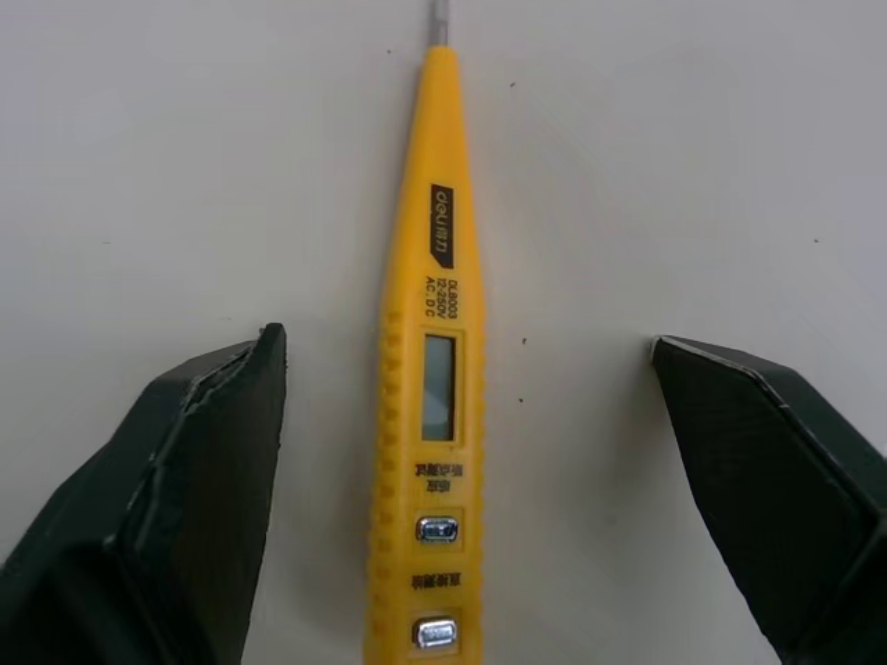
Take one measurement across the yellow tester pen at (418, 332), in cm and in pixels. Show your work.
Actual span ≈ 1.7 cm
Endpoints: (382, 332), (483, 333)
Span in pixels = √((483 - 382)² + (333 - 332)²) = 101 px
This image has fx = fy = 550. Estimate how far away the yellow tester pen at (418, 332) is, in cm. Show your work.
Distance from the camera = focal length · actual span / span in pixels = 550 · 1.7 / 101 = 9.3 cm
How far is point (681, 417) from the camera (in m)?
0.093
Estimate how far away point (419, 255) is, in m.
0.092
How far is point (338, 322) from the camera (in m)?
0.101
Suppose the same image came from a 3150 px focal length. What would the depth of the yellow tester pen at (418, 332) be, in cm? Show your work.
Distance from the camera = focal length · actual span / span in pixels = 3150 · 1.7 / 101 = 53.0 cm
